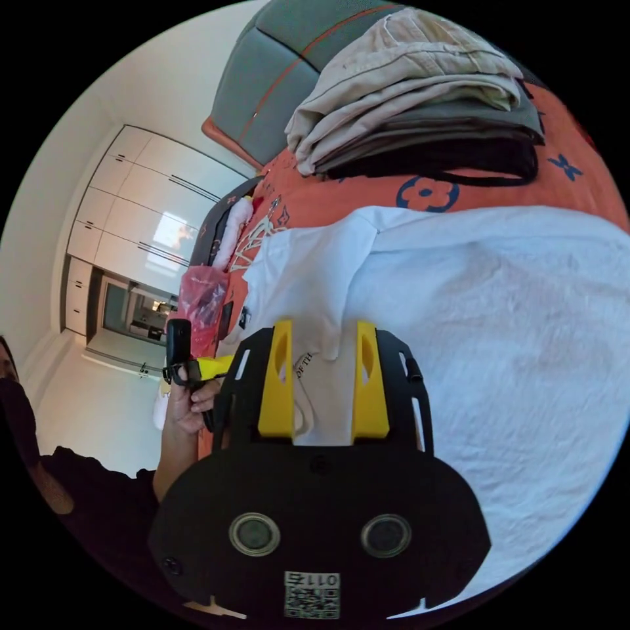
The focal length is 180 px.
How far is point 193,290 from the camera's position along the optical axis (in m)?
0.571

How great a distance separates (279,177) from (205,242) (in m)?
0.456

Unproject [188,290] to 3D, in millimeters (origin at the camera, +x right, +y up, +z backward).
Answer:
(-452, 107, -561)

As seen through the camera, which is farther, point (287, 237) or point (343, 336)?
point (287, 237)

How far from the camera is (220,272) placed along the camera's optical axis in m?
0.651

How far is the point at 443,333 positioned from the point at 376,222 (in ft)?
0.445

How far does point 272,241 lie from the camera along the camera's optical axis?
0.336 metres

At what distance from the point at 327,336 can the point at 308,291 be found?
6.3 cm

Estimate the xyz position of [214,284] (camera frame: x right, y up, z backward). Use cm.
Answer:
(-37.4, 13.2, -61.3)

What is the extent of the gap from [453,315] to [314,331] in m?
0.145

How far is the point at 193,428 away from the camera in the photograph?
241 mm

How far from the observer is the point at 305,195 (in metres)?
0.370

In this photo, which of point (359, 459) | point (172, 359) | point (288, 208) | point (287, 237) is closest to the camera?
point (359, 459)

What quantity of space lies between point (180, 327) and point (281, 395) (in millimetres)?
265

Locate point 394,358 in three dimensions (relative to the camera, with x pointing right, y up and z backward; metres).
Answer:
(0.040, -0.019, -0.087)

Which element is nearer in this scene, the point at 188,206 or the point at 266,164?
the point at 266,164

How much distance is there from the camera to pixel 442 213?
135 mm

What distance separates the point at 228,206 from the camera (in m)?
0.705

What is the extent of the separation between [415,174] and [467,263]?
0.159 meters

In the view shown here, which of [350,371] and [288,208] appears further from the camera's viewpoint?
[288,208]

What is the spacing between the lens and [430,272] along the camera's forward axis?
145 millimetres

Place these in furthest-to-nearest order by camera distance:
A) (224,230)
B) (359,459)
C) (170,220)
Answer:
(170,220), (224,230), (359,459)

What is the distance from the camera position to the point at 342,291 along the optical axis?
0.194 metres
